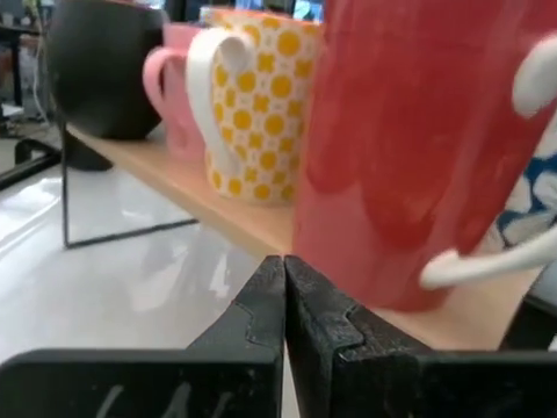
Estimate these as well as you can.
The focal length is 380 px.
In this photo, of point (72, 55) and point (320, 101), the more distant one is point (72, 55).
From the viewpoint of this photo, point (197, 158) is 29 cm away.
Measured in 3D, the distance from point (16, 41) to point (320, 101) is 493 cm.
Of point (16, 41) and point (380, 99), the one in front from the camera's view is point (380, 99).
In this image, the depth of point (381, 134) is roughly 13 cm.
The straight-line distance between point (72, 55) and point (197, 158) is 12 cm.
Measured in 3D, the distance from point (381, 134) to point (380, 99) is 1 cm.
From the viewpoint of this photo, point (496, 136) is 12 cm away.
